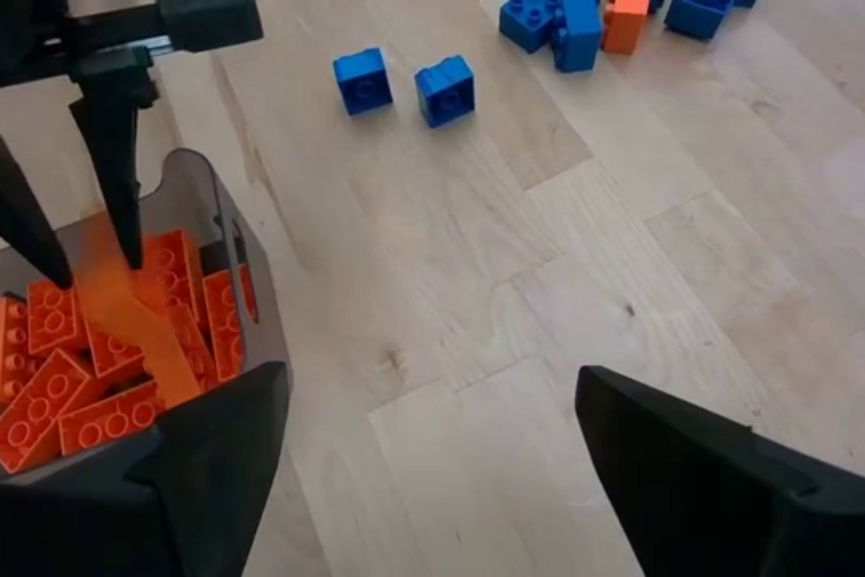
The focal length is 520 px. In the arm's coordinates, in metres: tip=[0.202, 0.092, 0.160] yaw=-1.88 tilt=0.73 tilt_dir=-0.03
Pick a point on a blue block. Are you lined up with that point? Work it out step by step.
Blue block: pixel (361, 74)
Spot straight below the gripper: (491, 436)
Offset right in the image ~ -0.066 m
Offset up in the image ~ 0.216 m
Image right, in the arm's axes = (cos(yaw), sin(yaw)) = (cos(-1.88), sin(-1.88)) = (-0.304, -0.953)
Image up, in the arm's axes = (-sin(yaw), cos(yaw)) = (0.953, -0.304)
Move = offset right * image right + offset up * image up = -0.066 * (-0.304, -0.953) + 0.216 * (0.953, -0.304) = (0.226, -0.003) m
New position = tip + move = (0.202, 0.092) + (0.226, -0.003) = (0.428, 0.089) m
Distance to move = sqrt(0.226**2 + (-0.003)**2) = 0.226 m
Lined up (within 0.02 m)? 0.226 >= 0.02, so no
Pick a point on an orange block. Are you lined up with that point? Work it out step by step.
Orange block: pixel (620, 29)
Spot straight below the gripper: (491, 436)
Offset right in the image ~ 0.093 m
Offset up in the image ~ 0.240 m
Image right, in the arm's axes = (cos(yaw), sin(yaw)) = (cos(-1.88), sin(-1.88)) = (-0.304, -0.953)
Image up, in the arm's axes = (-sin(yaw), cos(yaw)) = (0.953, -0.304)
Move = offset right * image right + offset up * image up = 0.093 * (-0.304, -0.953) + 0.240 * (0.953, -0.304) = (0.200, -0.162) m
New position = tip + move = (0.202, 0.092) + (0.200, -0.162) = (0.402, -0.070) m
Distance to move = sqrt(0.200**2 + (-0.162)**2) = 0.257 m
Lined up (within 0.02 m)? 0.257 >= 0.02, so no
